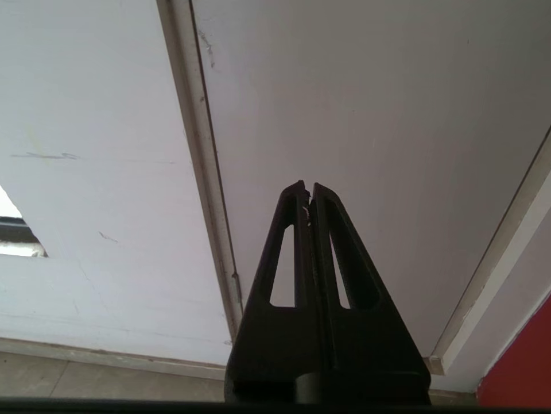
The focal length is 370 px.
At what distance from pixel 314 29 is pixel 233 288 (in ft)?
1.984

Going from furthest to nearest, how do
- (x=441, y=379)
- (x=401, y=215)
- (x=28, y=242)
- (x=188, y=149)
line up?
1. (x=441, y=379)
2. (x=28, y=242)
3. (x=401, y=215)
4. (x=188, y=149)

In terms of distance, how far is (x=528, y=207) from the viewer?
62.3 centimetres

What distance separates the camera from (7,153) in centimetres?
66.2

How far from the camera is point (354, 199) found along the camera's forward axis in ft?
2.186

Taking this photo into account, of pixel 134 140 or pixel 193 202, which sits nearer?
pixel 134 140

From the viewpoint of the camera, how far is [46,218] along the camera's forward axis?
767mm

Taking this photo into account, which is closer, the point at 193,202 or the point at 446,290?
the point at 193,202

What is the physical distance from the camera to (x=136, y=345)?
1119 millimetres

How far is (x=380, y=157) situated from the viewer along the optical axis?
0.602m

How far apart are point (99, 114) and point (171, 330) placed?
2.145ft

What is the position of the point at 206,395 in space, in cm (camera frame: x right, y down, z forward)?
(-20.7, 57.4, 113.2)

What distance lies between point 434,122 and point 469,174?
0.118 m

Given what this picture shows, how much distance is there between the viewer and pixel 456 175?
605mm

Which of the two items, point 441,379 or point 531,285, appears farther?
point 441,379

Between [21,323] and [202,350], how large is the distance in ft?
1.876

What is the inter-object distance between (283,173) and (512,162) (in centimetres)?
36.1

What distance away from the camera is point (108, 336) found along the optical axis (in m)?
1.102

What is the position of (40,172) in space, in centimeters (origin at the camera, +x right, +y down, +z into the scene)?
(-42.7, -6.2, 68.3)

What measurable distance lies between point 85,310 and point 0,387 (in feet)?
1.610

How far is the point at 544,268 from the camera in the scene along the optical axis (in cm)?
66.4

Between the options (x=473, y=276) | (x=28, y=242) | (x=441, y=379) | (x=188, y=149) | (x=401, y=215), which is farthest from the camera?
(x=441, y=379)

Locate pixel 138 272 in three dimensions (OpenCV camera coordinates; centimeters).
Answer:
(-31.0, 14.9, 85.3)
